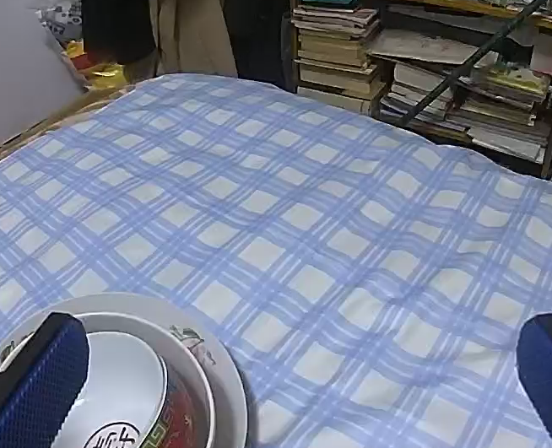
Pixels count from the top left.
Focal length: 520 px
Which is nearest the camera out of the point at [122, 100] and the point at [275, 253]? Answer: The point at [275, 253].
Give me the depth of the blue-checked sheet at [390, 268]. Answer: Approx. 42.8 cm.
In this picture, how far from the camera is the point at [100, 382]? Answer: Approx. 29.7 cm.
